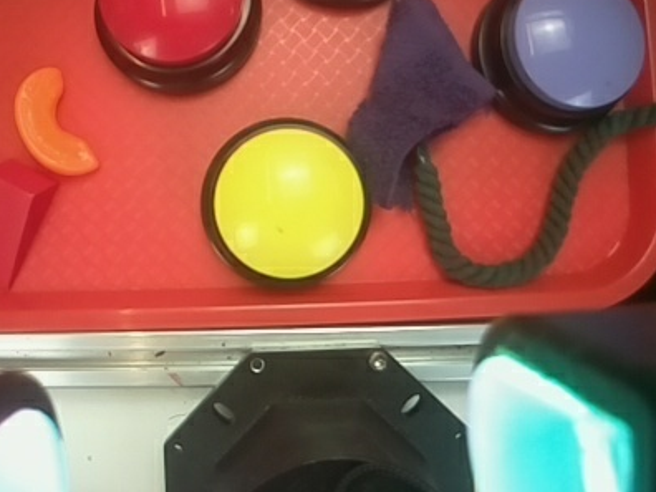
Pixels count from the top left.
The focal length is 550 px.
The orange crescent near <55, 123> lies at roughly 26.5 centimeters from the camera.
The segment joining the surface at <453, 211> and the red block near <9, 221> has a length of 22.9 centimeters.
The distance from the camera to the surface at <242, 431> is 26.3 centimeters.
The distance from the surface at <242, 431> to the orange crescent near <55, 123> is 18.1 centimeters.
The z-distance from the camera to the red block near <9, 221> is 25.7 centimeters.
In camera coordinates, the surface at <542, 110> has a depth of 27.9 centimeters.
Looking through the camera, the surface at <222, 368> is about 28.5 centimeters away.
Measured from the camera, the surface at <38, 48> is 27.2 centimeters away.
